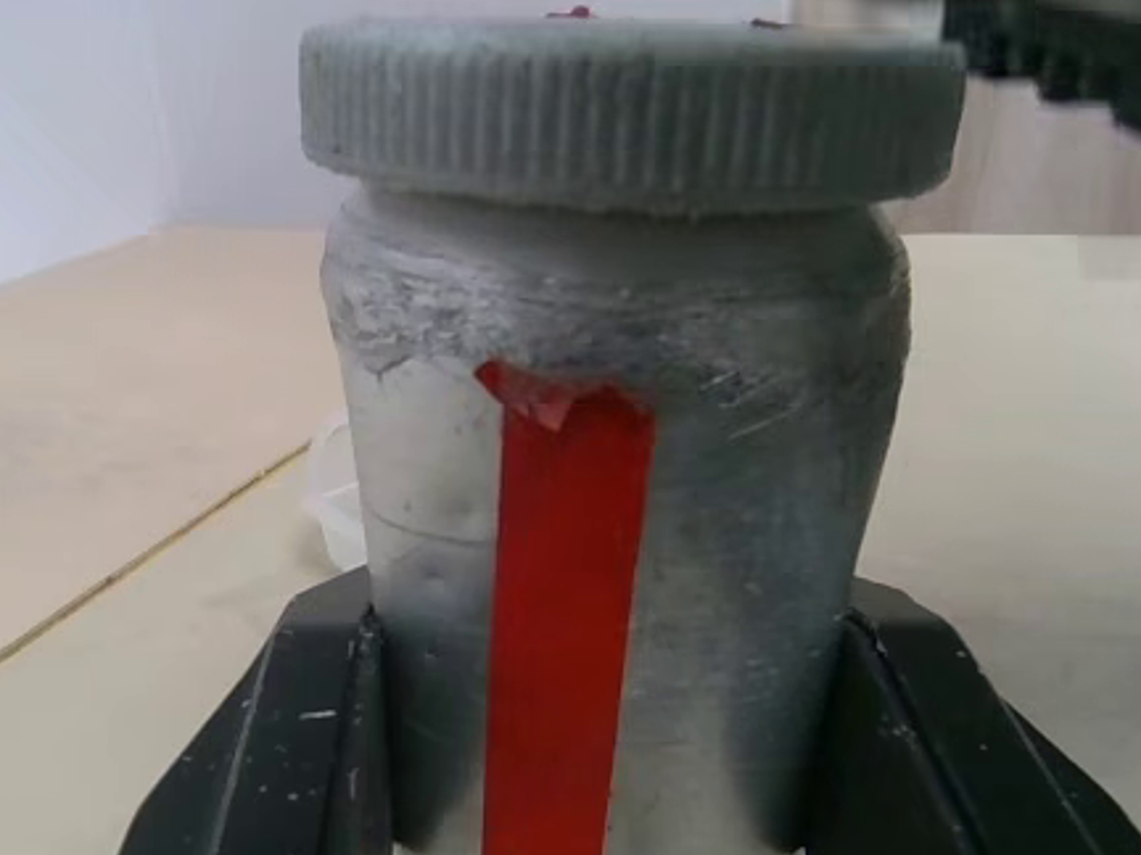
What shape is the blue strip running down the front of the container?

The strip is red, not blue; it's a long, narrow rectangle

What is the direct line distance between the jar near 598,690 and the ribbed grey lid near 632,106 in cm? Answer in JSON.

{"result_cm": 3.7}

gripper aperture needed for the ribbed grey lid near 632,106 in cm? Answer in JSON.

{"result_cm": 1.1}

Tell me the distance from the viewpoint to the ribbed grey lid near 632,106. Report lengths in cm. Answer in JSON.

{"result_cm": 5.8}

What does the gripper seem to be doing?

It seems to be gripping a lidded container between its dark jaws.

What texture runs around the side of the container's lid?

Vertical ridges

